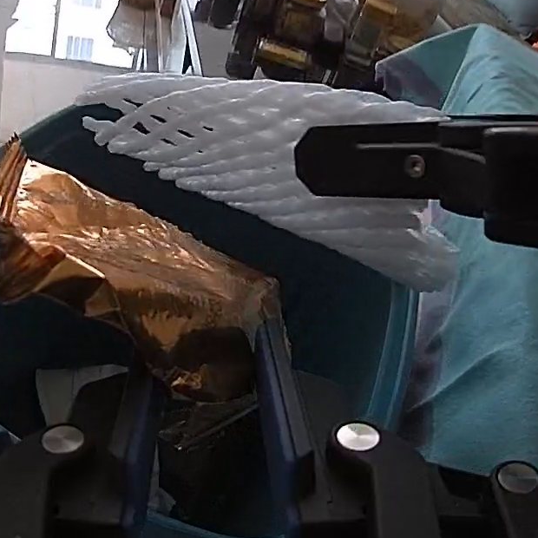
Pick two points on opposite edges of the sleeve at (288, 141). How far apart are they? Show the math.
Real span ≈ 4.1 cm
Opposite edges: (256, 216), (314, 84)
Span in pixels = √((314 − 256)² + (216 − 84)²) = 144 px
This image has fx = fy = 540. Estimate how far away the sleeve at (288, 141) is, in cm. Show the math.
Depth = focal length × real span ÷ span in pixels = 540 × 4.1 ÷ 144 = 15.4 cm
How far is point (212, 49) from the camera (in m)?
0.960
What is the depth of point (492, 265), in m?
0.185
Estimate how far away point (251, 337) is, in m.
0.110
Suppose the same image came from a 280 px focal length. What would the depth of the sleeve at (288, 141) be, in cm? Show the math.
Depth = focal length × real span ÷ span in pixels = 280 × 4.1 ÷ 144 = 8.0 cm
